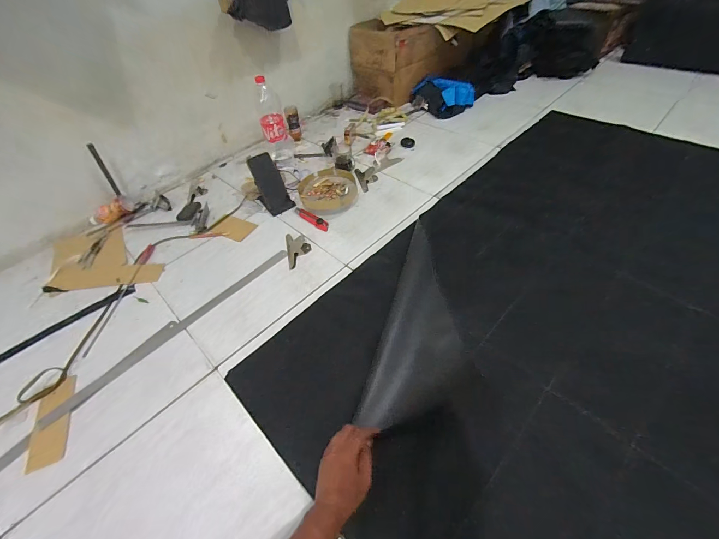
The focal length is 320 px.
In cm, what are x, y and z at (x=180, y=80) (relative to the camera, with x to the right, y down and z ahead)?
(-62.5, -66.1, 111.4)

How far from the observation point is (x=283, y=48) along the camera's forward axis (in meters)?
1.397

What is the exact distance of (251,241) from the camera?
94.0cm

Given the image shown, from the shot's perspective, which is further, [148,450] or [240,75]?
[240,75]

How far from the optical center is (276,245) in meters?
0.915

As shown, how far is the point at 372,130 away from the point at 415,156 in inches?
11.87

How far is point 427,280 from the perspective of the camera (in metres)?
0.773

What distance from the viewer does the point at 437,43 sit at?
1.517 meters

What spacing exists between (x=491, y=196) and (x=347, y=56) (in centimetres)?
113.2

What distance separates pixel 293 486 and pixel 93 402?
1.570 ft

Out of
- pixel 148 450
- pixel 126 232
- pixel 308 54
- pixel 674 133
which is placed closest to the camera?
pixel 148 450

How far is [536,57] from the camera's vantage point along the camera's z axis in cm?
149.9

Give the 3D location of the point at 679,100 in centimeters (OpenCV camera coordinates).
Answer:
(132.8, -70.3, 132.3)

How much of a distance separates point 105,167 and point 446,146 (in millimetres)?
1158

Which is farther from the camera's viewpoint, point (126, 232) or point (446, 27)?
point (446, 27)

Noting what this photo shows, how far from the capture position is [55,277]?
2.970ft

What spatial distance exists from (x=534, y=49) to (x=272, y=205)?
1432mm

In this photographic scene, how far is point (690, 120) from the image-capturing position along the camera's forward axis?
1.255 meters

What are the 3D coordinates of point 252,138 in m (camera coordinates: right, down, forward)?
(-0.460, -0.566, 1.374)

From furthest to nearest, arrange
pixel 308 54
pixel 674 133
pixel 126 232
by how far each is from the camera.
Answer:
pixel 308 54
pixel 674 133
pixel 126 232

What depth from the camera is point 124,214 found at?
1.062m

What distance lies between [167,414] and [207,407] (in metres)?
0.079

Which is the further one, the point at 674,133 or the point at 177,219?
the point at 674,133
